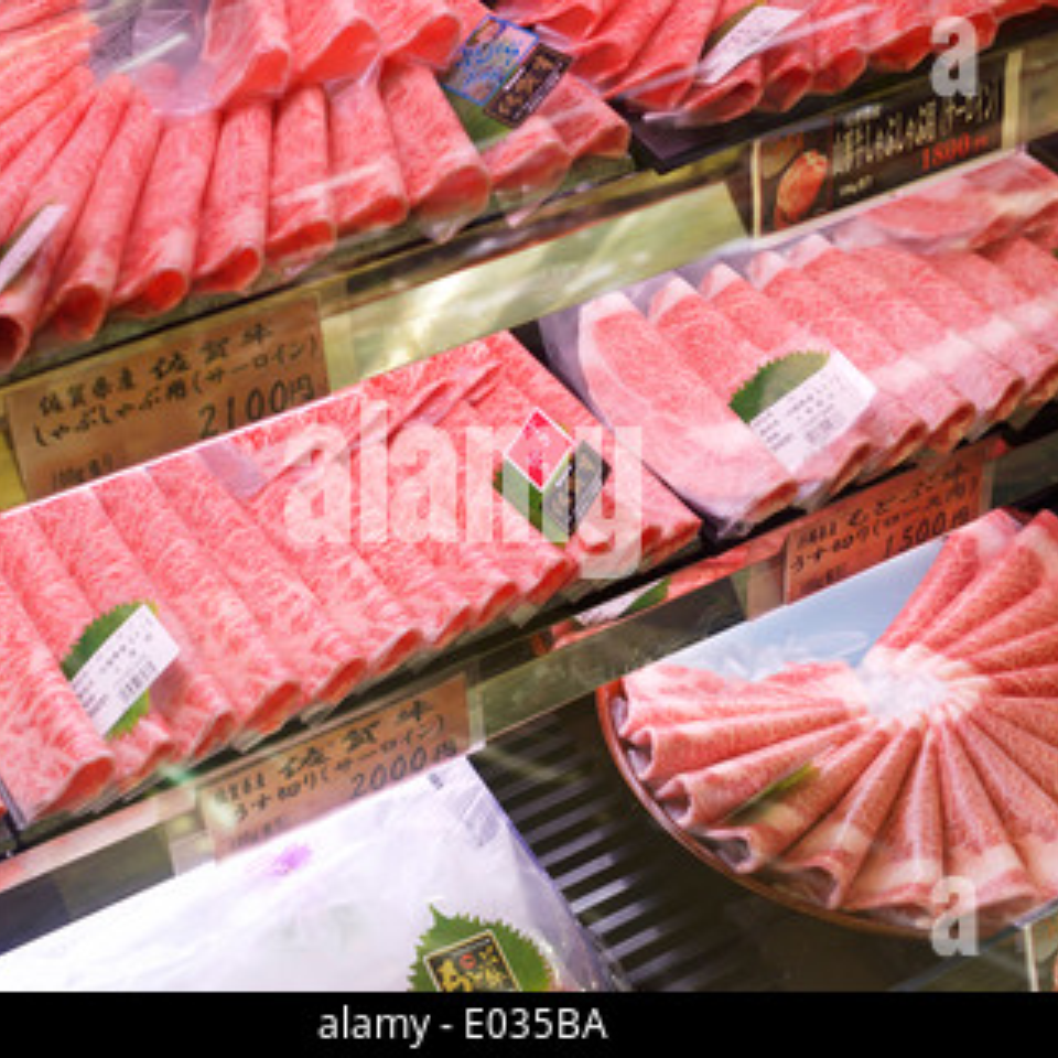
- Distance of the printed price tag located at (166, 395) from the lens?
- About 107.2 cm
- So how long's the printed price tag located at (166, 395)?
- About 15.3 cm
